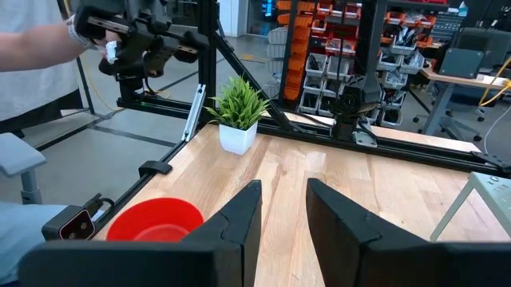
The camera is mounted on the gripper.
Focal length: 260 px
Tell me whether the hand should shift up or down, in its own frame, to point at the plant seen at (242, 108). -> Down.
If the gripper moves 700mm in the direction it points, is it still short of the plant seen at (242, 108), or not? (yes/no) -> No.
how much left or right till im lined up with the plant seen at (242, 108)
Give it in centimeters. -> 4.1cm left.
